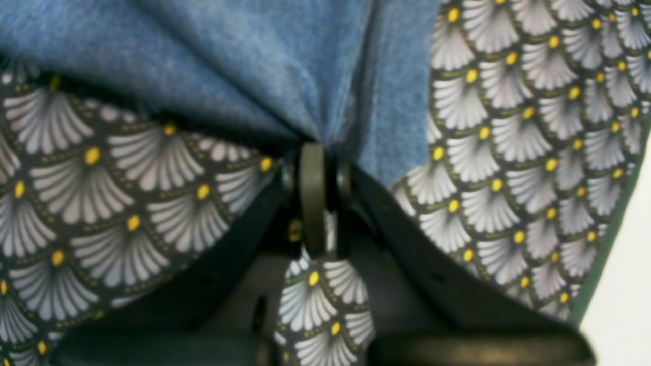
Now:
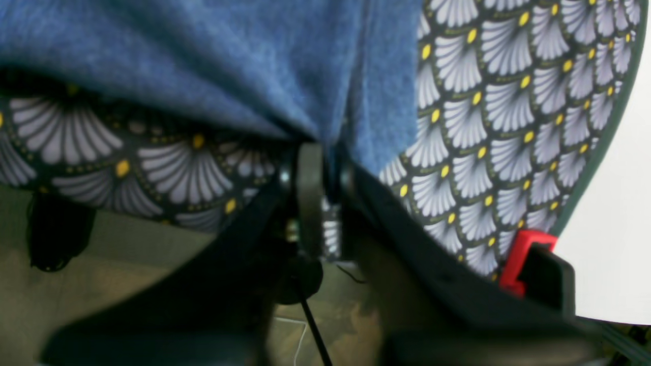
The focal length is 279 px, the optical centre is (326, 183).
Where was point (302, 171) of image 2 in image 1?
on the gripper
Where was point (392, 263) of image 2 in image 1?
on the gripper
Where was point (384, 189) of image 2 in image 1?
on the gripper
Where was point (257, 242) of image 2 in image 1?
on the gripper
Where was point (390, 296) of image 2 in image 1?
on the gripper
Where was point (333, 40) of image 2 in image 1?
moved
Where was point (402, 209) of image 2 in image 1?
on the gripper
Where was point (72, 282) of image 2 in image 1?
out of view
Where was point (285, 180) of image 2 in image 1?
on the gripper
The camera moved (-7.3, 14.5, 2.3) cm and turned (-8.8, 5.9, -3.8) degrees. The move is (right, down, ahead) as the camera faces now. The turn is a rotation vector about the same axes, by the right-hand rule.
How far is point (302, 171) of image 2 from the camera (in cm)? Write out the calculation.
Same point in image 1: it moves with the camera, so can't triangulate
Depth ≈ 9.2 cm
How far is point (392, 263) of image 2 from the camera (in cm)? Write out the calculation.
Same point in image 1: it moves with the camera, so can't triangulate
Depth ≈ 6.7 cm
